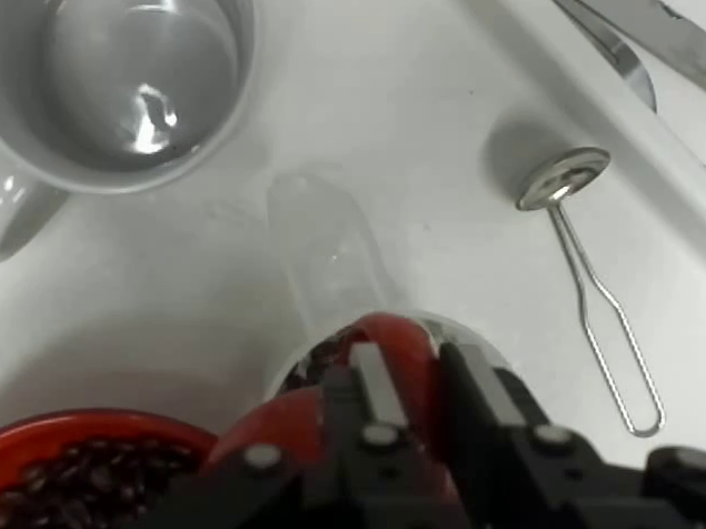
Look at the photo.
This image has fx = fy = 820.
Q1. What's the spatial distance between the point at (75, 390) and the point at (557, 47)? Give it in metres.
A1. 0.219

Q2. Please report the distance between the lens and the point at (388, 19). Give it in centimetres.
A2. 31.1

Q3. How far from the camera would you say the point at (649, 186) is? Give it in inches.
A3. 12.6

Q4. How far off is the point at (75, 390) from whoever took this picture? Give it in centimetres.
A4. 31.3

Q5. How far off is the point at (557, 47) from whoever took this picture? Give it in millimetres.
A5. 294

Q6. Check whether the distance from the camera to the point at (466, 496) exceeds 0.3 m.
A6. nope

